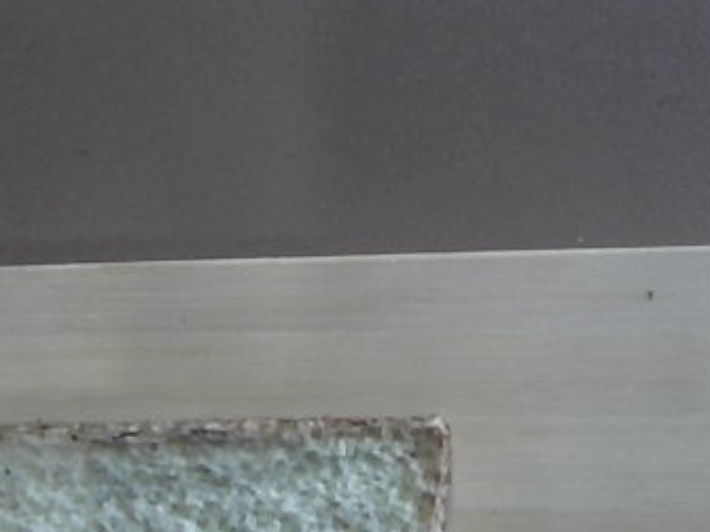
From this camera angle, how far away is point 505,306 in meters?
0.209

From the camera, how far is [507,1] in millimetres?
228

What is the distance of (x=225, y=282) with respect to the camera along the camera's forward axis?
220mm

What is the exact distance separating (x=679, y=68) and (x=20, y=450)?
0.549ft

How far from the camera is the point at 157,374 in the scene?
220 mm

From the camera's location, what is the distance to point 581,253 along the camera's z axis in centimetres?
20.7

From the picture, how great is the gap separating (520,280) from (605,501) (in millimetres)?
49

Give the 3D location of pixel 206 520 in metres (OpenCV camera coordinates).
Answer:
(-0.030, 0.052, 0.202)

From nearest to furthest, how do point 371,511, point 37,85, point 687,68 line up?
1. point 371,511
2. point 687,68
3. point 37,85

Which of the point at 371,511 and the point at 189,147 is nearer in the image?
the point at 371,511

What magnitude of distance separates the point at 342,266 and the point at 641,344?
6.6 centimetres

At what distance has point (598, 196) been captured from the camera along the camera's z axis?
0.221 m

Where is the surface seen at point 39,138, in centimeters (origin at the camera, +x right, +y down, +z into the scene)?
(-7.7, -3.1, 24.4)

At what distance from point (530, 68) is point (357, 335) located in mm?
74

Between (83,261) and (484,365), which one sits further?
(83,261)

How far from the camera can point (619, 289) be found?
20.5cm

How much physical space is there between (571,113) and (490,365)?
6.2 centimetres

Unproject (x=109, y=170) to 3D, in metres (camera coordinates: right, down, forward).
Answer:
(-0.059, -0.023, 0.241)

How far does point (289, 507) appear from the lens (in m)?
0.200

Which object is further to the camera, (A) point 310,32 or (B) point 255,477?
(A) point 310,32

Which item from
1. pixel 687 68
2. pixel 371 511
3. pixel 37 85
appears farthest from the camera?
pixel 37 85

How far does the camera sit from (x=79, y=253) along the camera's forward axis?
0.788 feet

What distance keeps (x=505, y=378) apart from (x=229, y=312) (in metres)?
0.062
